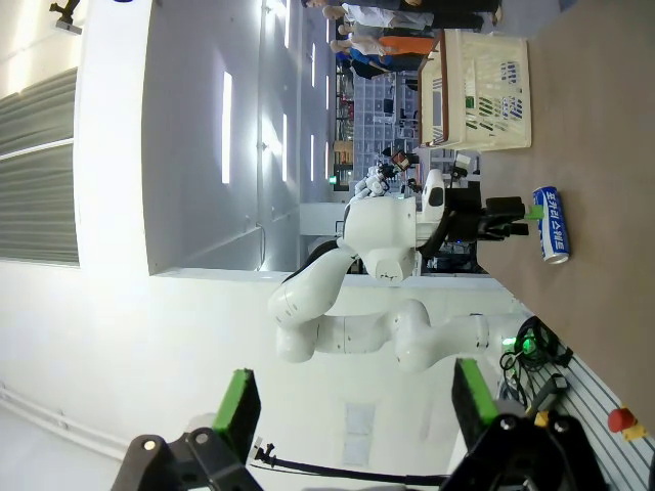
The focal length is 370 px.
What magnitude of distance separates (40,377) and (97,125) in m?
1.84

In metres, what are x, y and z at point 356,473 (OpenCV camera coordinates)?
(0.073, 0.409, 0.620)

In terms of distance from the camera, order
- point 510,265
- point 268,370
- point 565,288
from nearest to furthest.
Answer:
point 565,288, point 510,265, point 268,370

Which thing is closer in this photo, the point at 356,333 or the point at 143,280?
the point at 356,333

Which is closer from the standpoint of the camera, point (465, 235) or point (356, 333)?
point (465, 235)

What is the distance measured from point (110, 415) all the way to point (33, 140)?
1924mm

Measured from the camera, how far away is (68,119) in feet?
6.15

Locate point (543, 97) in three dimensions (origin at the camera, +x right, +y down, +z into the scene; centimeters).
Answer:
(43.6, -30.6, 57.9)

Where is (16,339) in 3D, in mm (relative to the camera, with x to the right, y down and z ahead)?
(-2254, 619, 2086)

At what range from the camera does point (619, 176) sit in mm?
377

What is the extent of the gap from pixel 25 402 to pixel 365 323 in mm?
2966

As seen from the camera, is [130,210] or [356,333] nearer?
[356,333]

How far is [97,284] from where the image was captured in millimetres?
1855

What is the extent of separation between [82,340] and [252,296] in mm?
1246

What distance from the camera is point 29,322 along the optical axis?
2.04 meters

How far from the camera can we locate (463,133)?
639 mm

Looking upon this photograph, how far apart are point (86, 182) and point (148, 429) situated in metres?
1.48

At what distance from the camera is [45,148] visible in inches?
75.76

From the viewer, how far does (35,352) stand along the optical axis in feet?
6.75

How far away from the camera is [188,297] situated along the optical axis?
1.69 meters

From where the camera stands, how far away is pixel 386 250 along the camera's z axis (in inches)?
23.56

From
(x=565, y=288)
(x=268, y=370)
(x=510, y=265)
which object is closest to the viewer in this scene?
(x=565, y=288)

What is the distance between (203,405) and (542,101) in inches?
74.22
